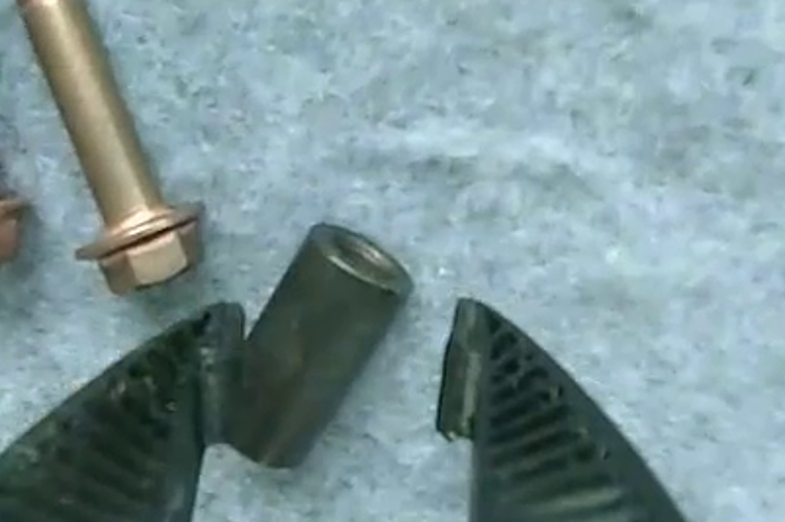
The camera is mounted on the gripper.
the short dark metal sleeve at x=339, y=298 grip opening (millimeters) = 17
the short dark metal sleeve at x=339, y=298 span (millimeters) = 37
